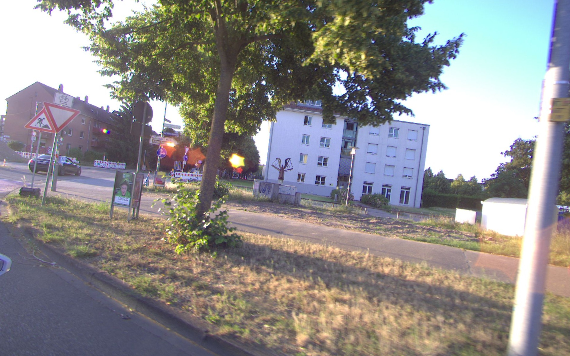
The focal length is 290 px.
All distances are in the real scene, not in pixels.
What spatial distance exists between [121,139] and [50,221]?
63.5m

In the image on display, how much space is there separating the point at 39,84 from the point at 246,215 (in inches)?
2406

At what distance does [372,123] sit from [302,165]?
122 ft

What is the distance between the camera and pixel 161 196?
52.3ft

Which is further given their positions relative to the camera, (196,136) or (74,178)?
(74,178)

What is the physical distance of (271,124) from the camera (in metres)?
9.22

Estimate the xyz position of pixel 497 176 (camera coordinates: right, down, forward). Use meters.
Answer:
(24.15, -1.02, 33.57)

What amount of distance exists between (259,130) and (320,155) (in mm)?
34014

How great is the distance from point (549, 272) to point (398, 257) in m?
4.83

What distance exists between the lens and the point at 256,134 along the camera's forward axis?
30.2 ft

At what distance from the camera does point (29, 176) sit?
1923 centimetres

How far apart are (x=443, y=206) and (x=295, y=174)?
22624mm

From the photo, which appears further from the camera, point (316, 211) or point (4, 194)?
point (316, 211)

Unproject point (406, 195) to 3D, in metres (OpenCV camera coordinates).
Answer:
(22.39, 1.61, 54.37)

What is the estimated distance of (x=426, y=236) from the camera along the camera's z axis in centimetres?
1209

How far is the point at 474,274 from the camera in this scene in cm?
638

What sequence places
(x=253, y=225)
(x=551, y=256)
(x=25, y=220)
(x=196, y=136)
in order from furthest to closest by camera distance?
(x=196, y=136)
(x=253, y=225)
(x=25, y=220)
(x=551, y=256)

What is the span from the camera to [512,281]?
5810 millimetres

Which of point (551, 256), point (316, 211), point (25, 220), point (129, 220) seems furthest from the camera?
point (316, 211)

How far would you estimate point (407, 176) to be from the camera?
43.6m

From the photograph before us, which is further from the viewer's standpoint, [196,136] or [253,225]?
[196,136]

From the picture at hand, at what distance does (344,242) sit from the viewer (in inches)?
334

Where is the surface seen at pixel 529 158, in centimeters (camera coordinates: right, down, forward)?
(4990, -545, 6017)
